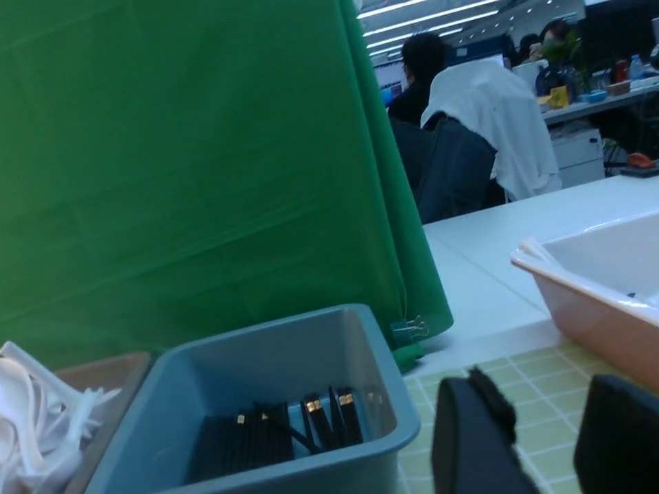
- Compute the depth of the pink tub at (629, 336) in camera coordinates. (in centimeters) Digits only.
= 54.8
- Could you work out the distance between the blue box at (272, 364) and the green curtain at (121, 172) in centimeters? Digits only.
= 26.2
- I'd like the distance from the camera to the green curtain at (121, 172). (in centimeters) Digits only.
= 65.2
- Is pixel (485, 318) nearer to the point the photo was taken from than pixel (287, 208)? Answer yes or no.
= No.
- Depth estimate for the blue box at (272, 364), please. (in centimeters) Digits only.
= 67.3
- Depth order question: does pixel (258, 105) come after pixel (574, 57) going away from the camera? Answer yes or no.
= No.
